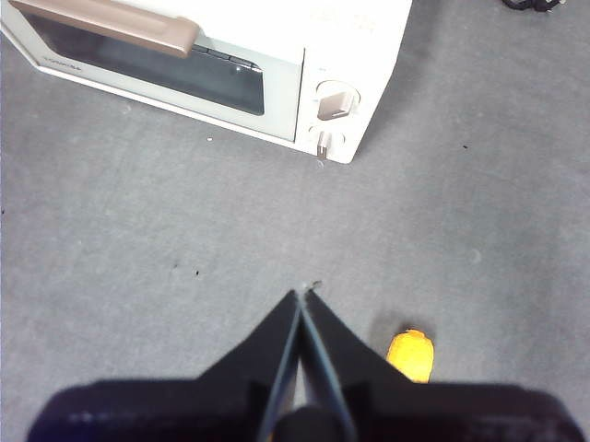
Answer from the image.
depth reading for pixel (518, 228) (centimetres)	48.7
measured depth of pixel (516, 292) (centimetres)	46.7
viewer distance to pixel (248, 184) (centimetres)	47.2
camera depth of pixel (98, 228) (centimetres)	44.5
pixel (182, 260) range from camera (centimetres)	44.4
